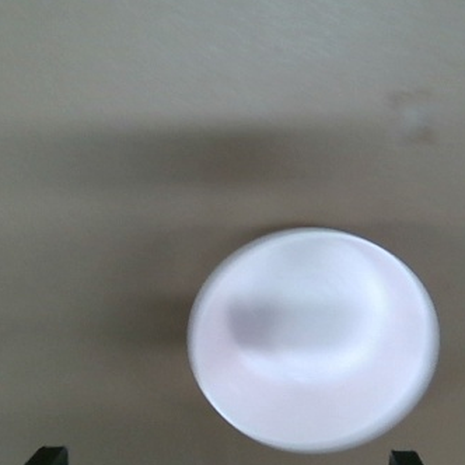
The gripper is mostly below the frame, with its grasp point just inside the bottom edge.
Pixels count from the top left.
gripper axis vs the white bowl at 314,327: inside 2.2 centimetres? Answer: Nope.
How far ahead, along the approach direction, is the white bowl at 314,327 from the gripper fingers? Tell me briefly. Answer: 15.6 centimetres.
